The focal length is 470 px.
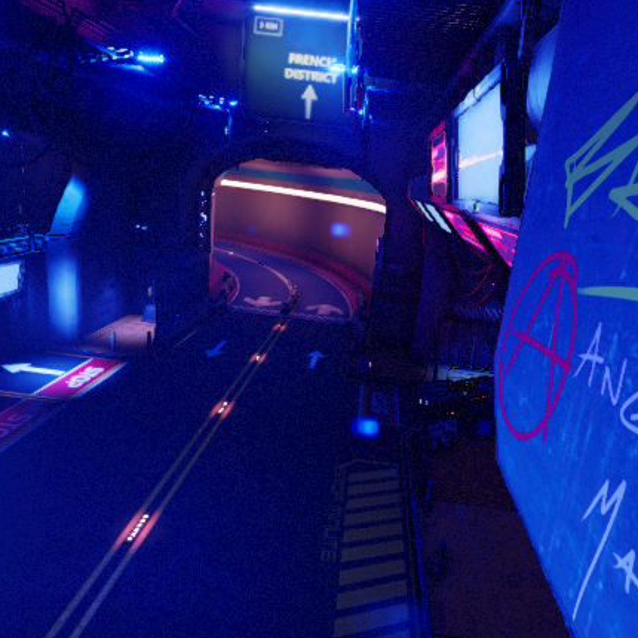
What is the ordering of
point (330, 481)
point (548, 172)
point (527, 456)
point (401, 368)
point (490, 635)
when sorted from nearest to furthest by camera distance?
point (527, 456) < point (548, 172) < point (490, 635) < point (330, 481) < point (401, 368)

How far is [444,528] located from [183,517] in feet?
25.5

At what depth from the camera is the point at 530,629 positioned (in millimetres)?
11043

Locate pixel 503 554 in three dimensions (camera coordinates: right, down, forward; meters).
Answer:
(5.34, 6.75, 13.35)

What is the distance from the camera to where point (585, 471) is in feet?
8.79

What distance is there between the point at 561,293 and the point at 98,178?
2730 centimetres

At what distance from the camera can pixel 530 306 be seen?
390cm

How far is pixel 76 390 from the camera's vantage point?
70.0ft

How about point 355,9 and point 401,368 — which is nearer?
point 355,9

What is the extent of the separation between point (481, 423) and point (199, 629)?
14802 millimetres

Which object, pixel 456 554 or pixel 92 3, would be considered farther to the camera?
pixel 92 3

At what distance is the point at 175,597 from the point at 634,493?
12096mm

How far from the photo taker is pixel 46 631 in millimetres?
10658

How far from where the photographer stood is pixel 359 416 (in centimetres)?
2118

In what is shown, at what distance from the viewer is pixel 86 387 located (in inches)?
855

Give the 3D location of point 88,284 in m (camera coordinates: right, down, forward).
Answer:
(-12.48, -1.92, 26.87)

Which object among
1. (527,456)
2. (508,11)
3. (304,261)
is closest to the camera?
(527,456)

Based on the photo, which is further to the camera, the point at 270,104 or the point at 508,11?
the point at 270,104

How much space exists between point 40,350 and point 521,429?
87.3ft

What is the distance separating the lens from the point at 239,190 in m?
67.8

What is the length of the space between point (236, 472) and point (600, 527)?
15272mm

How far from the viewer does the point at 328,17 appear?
83.7 ft

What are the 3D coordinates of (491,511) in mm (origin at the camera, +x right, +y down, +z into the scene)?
(5671, 6253, 15163)
